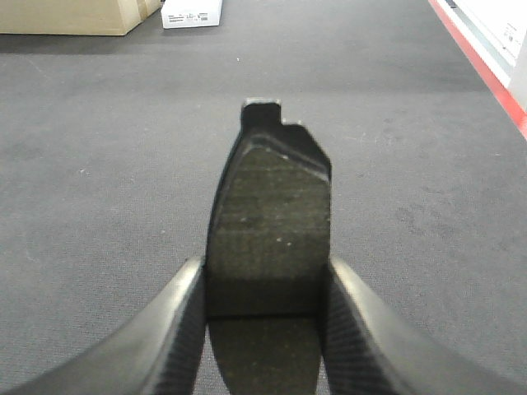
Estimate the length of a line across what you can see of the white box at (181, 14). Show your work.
Real size: about 13.9 cm
Edge pixels: (161, 14), (220, 14)
Size in the image = 220 - 161 = 59 px
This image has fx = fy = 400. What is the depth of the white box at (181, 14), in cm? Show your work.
Depth = focal length * real size / size in the image = 400 * 13.9 / 59 = 94.2 cm
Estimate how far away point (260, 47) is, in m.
0.873
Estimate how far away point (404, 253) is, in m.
0.410
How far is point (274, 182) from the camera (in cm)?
11.6
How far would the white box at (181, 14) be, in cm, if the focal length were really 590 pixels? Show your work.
Depth = focal length * real size / size in the image = 590 * 13.9 / 59 = 139.0 cm
